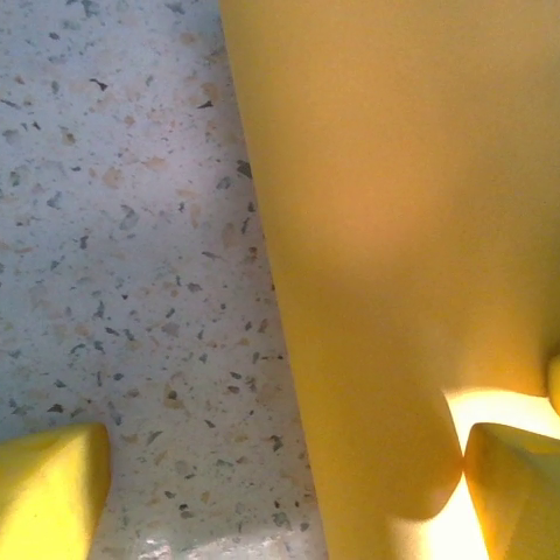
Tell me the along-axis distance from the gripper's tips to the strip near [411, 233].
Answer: 2.8 cm.
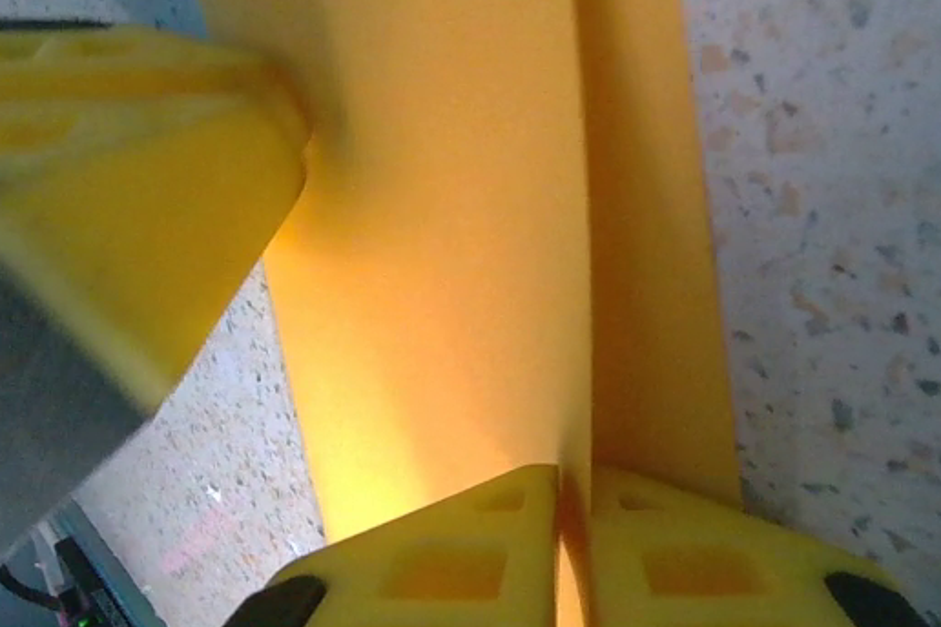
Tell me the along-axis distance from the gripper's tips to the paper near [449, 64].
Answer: 2.2 cm.
